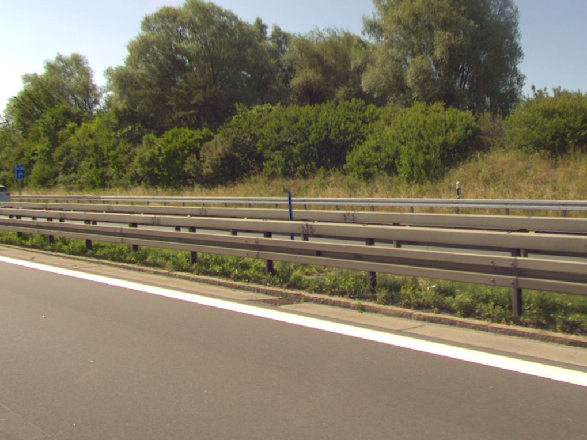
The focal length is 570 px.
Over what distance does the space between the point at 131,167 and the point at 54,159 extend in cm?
1535

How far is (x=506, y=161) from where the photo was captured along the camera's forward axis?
26612 mm

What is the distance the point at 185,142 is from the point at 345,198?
18.7 meters

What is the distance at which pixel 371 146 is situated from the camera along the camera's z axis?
31.8 meters

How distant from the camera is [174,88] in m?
48.4

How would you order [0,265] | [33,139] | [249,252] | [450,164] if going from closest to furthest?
[249,252], [0,265], [450,164], [33,139]

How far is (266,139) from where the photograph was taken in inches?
1548

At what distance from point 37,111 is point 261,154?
45.0m

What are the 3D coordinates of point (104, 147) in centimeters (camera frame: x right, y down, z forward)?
(-1789, -679, 5562)

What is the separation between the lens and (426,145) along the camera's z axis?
29390 millimetres

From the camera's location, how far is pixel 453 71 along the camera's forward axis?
1760 inches

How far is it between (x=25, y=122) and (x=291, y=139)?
55782mm

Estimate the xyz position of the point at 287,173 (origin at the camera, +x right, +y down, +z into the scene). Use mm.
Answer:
(-334, -2977, 37343)

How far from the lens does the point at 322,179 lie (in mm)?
33623

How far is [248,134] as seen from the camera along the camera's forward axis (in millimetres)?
41737

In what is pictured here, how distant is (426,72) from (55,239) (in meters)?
35.4

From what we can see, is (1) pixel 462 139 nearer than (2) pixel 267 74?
Yes

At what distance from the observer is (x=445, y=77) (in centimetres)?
4403

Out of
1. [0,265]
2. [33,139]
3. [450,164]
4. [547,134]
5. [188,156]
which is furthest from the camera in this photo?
[33,139]

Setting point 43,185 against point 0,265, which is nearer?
point 0,265

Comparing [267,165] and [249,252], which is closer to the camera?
[249,252]

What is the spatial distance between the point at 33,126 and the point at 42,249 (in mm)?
61935

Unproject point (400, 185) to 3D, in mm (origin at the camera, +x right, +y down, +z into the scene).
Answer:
(5520, -1731, 29180)
